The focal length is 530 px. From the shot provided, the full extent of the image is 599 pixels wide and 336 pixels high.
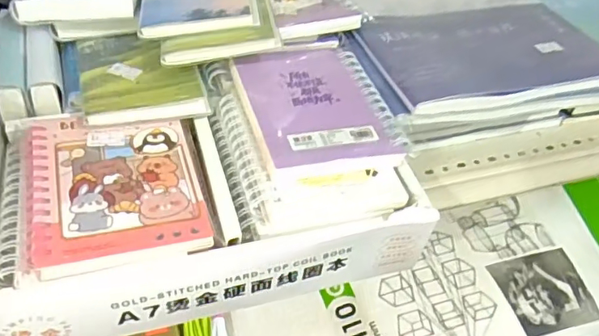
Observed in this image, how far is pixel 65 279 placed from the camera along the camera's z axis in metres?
0.26

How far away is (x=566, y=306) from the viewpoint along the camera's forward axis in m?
0.56

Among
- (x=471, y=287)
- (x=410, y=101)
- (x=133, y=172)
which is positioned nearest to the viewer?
(x=133, y=172)

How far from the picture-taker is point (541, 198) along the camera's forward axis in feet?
2.11

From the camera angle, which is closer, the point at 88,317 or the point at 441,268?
the point at 88,317

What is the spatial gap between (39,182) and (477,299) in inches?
16.83

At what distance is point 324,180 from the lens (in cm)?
30.8

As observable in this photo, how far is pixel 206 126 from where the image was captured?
13.86 inches

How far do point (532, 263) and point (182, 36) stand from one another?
0.45 metres

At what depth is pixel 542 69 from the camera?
38.9cm

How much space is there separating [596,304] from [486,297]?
0.13 meters

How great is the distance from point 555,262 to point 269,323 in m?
0.32

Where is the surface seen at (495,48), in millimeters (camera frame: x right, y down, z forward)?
(151, -92, 409)

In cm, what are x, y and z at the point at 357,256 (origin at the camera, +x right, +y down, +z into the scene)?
(3.5, 5.3, 32.0)

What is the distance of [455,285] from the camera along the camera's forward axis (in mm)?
552

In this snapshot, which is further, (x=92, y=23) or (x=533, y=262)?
(x=533, y=262)

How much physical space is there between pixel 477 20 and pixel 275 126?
222mm

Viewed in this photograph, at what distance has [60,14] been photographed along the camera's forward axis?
1.221 ft

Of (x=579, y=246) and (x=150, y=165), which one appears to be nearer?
(x=150, y=165)

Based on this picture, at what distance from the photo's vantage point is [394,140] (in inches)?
13.04

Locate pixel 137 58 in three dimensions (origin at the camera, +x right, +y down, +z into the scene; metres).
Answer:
(-0.112, -0.076, 0.367)

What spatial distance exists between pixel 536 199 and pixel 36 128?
55.1cm

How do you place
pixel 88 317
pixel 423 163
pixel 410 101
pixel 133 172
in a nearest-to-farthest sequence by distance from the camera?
pixel 88 317
pixel 133 172
pixel 410 101
pixel 423 163
